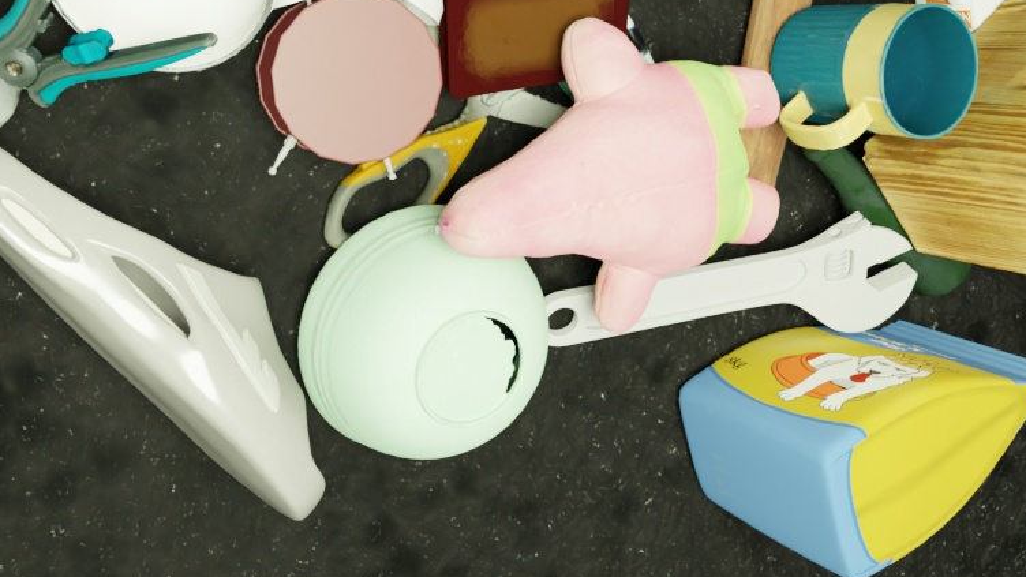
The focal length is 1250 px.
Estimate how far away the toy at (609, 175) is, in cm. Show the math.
Edges: (756, 69), (615, 334)
Actual size ≈ 17.4 cm
Apparent size = sqrt((756 - 615)^2 + (334 - 69)^2) = 300 px
Depth = focal length * actual size / apparent size = 1250 * 17.4 / 300 = 72.5 cm
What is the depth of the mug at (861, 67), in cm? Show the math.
Edges: (771, 76), (977, 76)
Actual size ≈ 13.0 cm
Apparent size = 977 - 771 = 206 px
Depth = focal length * actual size / apparent size = 1250 * 13.0 / 206 = 78.9 cm
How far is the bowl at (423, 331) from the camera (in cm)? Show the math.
Edges: (423, 204), (423, 459)
Actual size ≈ 14.6 cm
Apparent size = 459 - 204 = 255 px
Depth = focal length * actual size / apparent size = 1250 * 14.6 / 255 = 71.6 cm
